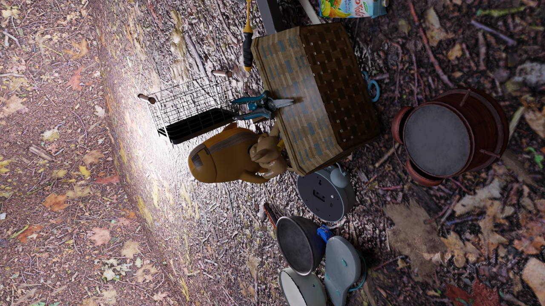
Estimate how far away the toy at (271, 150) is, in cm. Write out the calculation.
Endpoints: (275, 121), (265, 179)
Real span ≈ 13.9 cm
Apparent span = √((275 - 265)² + (179 - 121)²) = 59 px
Focal length ≈ 390 px
Depth = focal length × real span / apparent span = 390 × 13.9 / 59 = 91.9 cm
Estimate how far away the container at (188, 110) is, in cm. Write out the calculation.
Endpoints: (153, 122), (234, 94)
Real span ≈ 23.7 cm
Apparent span = √((234 - 153)² + (122 - 94)²) = 86 px
Depth = focal length × real span / apparent span = 390 × 23.7 / 86 = 107.5 cm
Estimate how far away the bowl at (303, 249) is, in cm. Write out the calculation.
Endpoints: (300, 216), (300, 275)
Real span ≈ 13.8 cm
Apparent span = 275 - 216 = 59 px
Depth = focal length × real span / apparent span = 390 × 13.8 / 59 = 91.2 cm
